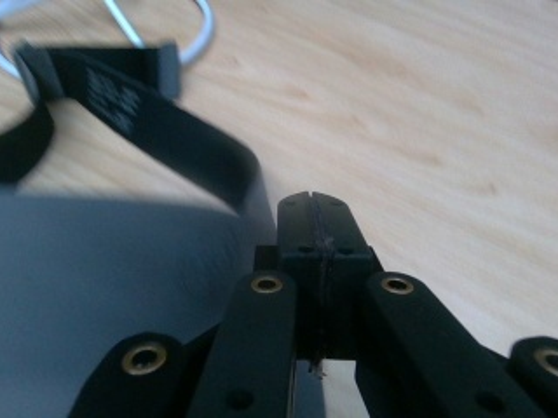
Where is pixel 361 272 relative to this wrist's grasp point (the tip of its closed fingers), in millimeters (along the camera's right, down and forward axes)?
(11, 7, -34)

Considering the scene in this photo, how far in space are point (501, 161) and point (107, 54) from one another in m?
0.228

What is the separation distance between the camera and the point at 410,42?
0.899ft

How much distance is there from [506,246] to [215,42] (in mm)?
210

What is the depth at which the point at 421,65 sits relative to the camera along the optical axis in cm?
26.1

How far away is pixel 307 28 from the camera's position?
269 millimetres

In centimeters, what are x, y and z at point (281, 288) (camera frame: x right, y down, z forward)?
(0.0, 1.5, 7.2)

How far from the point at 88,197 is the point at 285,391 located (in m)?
0.156

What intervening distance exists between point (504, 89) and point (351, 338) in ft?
0.822

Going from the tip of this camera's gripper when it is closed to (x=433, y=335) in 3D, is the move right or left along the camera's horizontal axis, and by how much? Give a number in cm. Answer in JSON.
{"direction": "right", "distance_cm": 1.7}

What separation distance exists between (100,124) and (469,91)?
9.07 inches

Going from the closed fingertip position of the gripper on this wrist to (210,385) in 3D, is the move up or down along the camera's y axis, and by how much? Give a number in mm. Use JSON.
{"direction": "down", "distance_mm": 16}

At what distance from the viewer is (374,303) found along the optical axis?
6.8 cm

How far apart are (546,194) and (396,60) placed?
126 mm

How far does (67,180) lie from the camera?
179 mm

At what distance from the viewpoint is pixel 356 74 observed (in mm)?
248

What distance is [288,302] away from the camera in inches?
2.65

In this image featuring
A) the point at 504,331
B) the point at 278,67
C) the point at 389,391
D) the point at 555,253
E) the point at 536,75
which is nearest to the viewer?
the point at 389,391

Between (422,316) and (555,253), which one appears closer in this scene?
(422,316)

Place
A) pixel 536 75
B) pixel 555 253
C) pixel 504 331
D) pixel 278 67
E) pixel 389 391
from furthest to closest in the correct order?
pixel 536 75 → pixel 278 67 → pixel 555 253 → pixel 504 331 → pixel 389 391

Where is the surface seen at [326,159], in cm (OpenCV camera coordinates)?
(2.6, -2.7, 20.6)

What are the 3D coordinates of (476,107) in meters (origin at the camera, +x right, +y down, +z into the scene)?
(0.127, -0.066, 0.245)

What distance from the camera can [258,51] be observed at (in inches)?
9.79

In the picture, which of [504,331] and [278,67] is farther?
[278,67]

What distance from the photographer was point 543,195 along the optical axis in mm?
211

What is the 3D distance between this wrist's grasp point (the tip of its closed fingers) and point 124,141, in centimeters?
12.7

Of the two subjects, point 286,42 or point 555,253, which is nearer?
point 555,253
